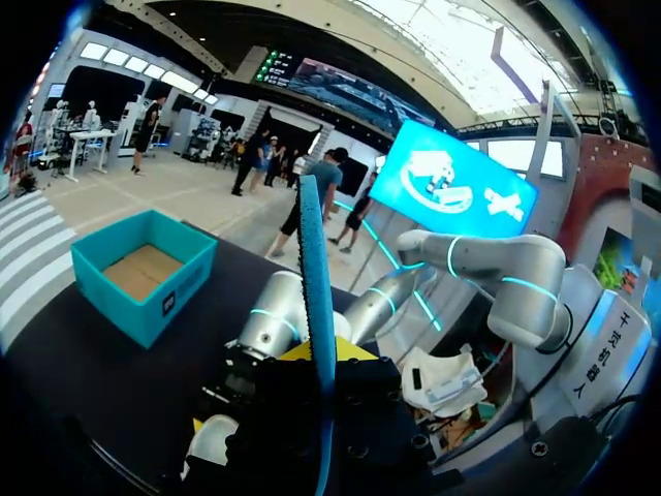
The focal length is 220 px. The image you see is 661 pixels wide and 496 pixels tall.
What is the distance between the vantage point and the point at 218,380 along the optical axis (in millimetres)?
312

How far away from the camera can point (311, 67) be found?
18.127 feet

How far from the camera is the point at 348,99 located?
230.74 inches

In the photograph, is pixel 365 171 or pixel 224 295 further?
pixel 365 171

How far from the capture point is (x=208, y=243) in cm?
61.6

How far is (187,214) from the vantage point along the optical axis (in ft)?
8.588

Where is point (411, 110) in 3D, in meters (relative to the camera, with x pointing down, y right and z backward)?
(-4.593, 2.661, -5.562)

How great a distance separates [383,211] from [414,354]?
16.795 ft

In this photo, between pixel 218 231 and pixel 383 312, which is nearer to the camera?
pixel 383 312

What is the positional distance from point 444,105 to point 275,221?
19.454ft

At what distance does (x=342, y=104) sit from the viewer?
5989 millimetres

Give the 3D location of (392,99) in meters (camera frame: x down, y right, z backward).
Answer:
(-4.959, 2.079, -5.582)

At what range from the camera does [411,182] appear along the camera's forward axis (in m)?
1.299

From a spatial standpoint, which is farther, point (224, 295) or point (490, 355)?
point (490, 355)

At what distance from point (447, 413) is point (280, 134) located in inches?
311.00

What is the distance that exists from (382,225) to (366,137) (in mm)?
3184

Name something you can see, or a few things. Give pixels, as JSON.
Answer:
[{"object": "blue foam insole", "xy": [314, 311]}]

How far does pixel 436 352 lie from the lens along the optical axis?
64.99 inches
